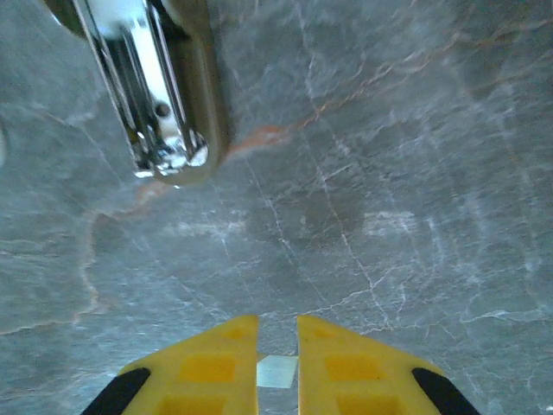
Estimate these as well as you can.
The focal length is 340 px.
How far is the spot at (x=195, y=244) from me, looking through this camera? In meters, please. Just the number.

0.118

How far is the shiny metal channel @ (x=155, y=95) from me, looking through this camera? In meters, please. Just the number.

0.079

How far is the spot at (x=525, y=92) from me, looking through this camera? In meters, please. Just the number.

0.086

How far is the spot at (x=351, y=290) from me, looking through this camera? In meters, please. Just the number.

0.119

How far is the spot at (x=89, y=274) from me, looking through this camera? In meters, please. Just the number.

0.129

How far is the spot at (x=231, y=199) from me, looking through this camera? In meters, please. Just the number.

0.108

